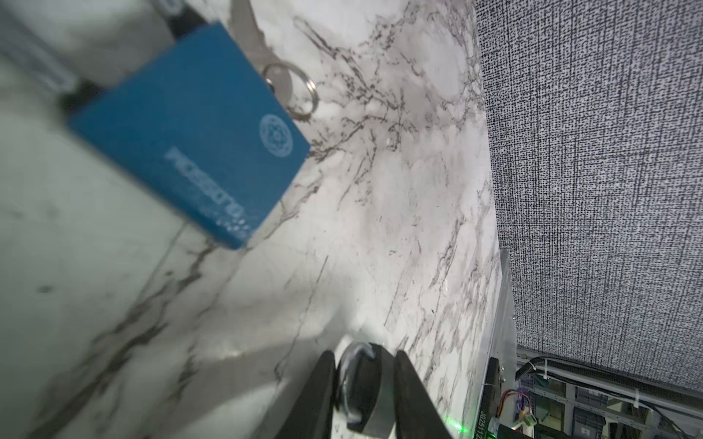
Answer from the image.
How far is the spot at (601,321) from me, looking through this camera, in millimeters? Roughly 462 mm.
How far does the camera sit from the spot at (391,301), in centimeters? Roughly 13.8 cm.
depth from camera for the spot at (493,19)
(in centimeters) Roughly 32.7 cm.
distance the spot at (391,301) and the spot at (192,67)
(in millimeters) Roughly 124 mm.
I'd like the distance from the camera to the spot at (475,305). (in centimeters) Roughly 28.4 cm.
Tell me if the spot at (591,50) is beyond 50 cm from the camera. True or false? False.
